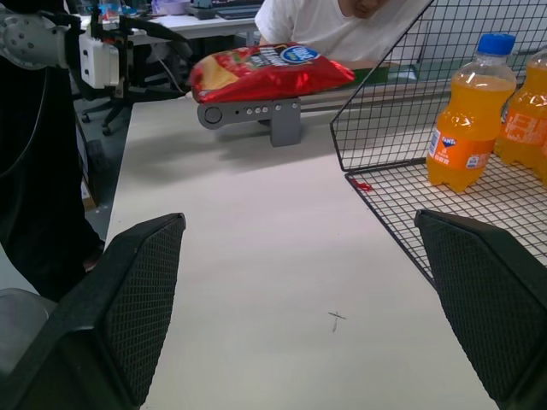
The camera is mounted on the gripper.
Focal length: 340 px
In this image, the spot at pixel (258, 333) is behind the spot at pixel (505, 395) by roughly 181 millimetres.
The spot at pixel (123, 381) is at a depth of 63 millimetres.
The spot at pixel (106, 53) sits 353 millimetres from the camera.
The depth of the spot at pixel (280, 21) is 905 millimetres.
